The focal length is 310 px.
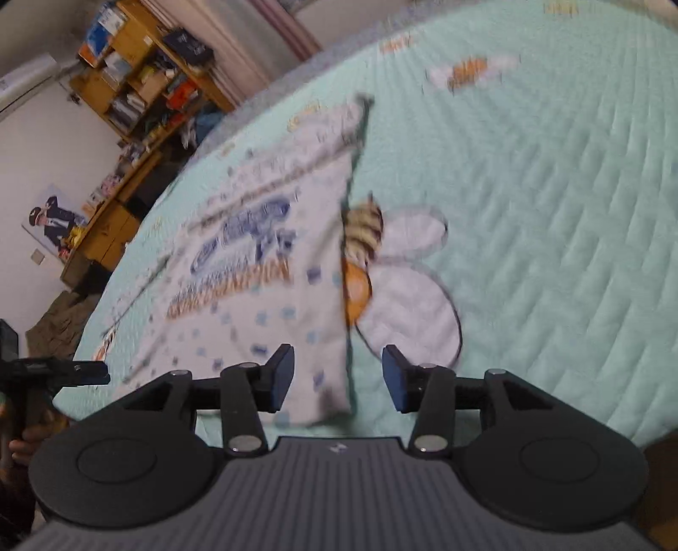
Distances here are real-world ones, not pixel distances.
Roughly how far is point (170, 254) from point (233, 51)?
88.98 inches

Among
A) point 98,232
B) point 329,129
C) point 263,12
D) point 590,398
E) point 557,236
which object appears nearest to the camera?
point 590,398

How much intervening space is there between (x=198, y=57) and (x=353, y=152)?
239.1 cm

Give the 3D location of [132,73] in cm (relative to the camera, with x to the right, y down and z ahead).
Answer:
(-165.9, -161.9, 174.5)

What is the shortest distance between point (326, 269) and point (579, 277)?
0.17 meters

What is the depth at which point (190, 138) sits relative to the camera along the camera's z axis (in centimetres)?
220.6

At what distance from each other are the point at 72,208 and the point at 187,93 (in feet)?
4.06

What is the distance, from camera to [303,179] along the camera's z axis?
0.36 meters

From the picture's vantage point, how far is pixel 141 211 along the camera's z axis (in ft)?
5.92

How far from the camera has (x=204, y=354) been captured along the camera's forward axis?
0.27 meters

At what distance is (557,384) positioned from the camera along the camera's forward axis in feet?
0.34

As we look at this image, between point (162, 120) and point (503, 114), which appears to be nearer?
point (503, 114)

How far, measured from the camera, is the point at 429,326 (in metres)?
0.16

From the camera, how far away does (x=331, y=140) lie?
0.38m

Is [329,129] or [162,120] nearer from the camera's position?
[329,129]

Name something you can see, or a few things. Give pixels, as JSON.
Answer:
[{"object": "wall poster", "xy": [51, 221]}]

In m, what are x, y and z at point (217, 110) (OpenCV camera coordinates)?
(-0.969, -1.313, 2.148)

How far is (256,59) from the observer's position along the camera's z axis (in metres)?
1.98
